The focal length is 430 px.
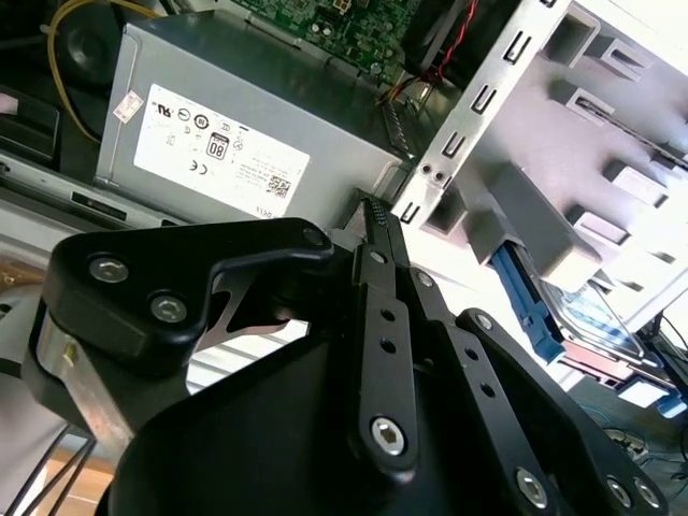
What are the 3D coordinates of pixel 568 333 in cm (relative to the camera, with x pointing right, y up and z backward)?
(14.5, -5.0, -27.2)

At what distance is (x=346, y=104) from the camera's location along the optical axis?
24.2 cm

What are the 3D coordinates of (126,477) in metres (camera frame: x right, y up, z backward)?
(-0.027, -0.028, -0.052)

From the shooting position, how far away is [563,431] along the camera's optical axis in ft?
0.286

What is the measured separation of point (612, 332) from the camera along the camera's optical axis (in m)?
0.305

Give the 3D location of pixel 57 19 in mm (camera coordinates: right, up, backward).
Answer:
(-176, 145, -259)

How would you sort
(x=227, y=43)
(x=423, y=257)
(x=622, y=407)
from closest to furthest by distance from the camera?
1. (x=227, y=43)
2. (x=423, y=257)
3. (x=622, y=407)

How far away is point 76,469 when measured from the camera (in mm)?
454

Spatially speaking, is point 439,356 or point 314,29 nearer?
point 439,356

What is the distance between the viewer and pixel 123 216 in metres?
0.213

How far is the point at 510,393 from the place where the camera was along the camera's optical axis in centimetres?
10.0

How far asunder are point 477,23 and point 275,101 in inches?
3.56

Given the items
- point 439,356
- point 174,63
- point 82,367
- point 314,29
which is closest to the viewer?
point 82,367

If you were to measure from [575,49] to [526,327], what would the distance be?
7.45 inches

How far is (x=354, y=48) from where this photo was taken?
1.001ft

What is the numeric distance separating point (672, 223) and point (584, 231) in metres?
0.092

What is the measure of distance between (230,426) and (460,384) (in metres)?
0.045

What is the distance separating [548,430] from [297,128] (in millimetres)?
158

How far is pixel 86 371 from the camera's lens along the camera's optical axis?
7.2 cm

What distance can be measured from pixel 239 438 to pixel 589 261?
245 millimetres

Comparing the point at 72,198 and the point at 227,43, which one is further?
the point at 227,43

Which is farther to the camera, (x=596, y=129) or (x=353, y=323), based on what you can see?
(x=596, y=129)

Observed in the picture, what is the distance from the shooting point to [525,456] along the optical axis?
70 mm
